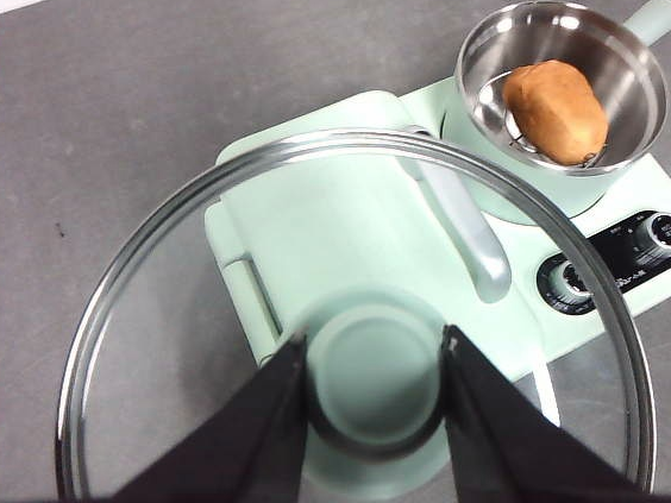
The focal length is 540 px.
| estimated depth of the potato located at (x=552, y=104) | 40 cm |
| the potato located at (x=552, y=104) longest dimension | 8 cm |
